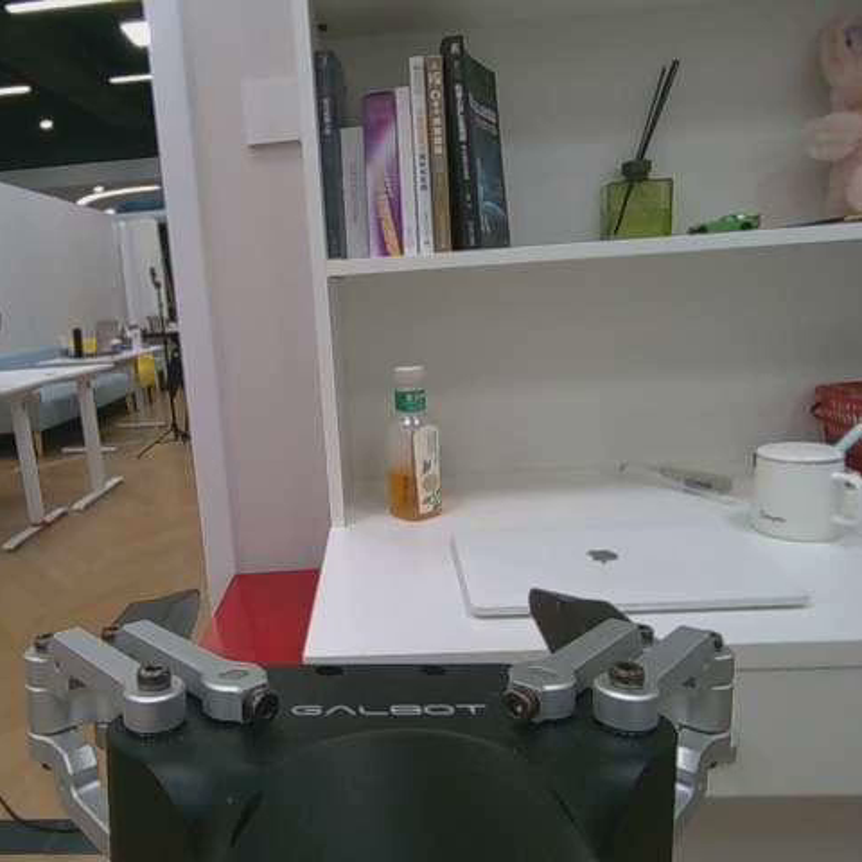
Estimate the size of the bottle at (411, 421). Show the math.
Actual span ≈ 20.7 cm
Edge pixels: (409, 366), (415, 519)
Span in the image = √((415 − 409)² + (519 − 366)²) = 153 px
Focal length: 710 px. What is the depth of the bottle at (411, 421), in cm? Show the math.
Distance from the camera = focal length × actual span / span in the image = 710 × 20.7 / 153 = 96.1 cm
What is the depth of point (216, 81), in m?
1.065
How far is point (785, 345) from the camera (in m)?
1.078
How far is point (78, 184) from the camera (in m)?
5.193
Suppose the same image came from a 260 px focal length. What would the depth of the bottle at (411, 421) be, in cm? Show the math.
Distance from the camera = focal length × actual span / span in the image = 260 × 20.7 / 153 = 35.2 cm
